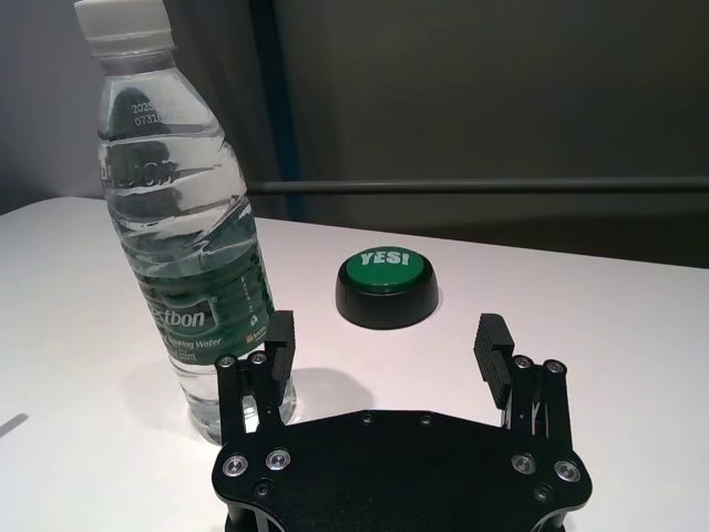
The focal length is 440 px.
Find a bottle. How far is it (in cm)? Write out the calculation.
Position in the image: (173, 183)
Endpoints: (117, 233), (245, 186)
Span in pixels = √((245 - 117)² + (233 - 186)²) = 136 px
True span ≈ 6.0 cm
Depth = focal length · true span / span in pixels = 440 · 6.0 / 136 = 19.4 cm
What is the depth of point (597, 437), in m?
0.24
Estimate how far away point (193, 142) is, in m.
0.18
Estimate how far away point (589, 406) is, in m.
0.26
